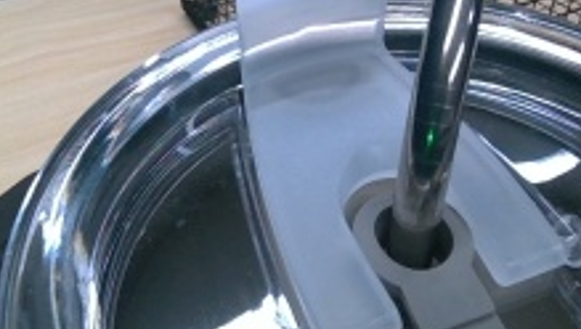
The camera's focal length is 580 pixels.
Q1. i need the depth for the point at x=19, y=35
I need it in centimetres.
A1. Estimated at 40 centimetres.

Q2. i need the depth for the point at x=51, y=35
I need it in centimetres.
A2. Estimated at 40 centimetres.

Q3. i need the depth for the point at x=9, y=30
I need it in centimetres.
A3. Estimated at 41 centimetres.

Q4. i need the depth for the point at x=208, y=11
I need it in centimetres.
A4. Estimated at 40 centimetres.

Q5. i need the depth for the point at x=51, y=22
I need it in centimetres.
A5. Estimated at 42 centimetres.

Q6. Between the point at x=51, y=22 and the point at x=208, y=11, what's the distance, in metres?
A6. About 0.11 metres apart.

